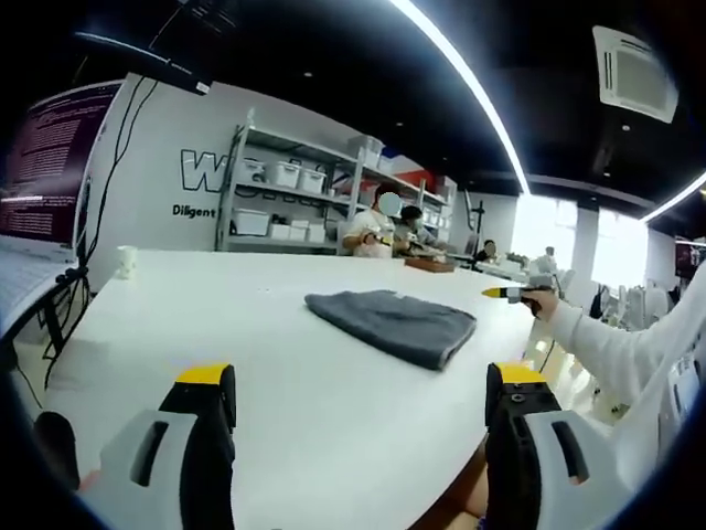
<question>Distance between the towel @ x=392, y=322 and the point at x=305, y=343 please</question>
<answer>Roughly 0.6 ft.</answer>
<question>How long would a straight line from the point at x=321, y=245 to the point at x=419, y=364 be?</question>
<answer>Around 8.2 ft.</answer>
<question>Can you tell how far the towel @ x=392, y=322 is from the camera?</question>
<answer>I'd estimate 1.5 ft.</answer>
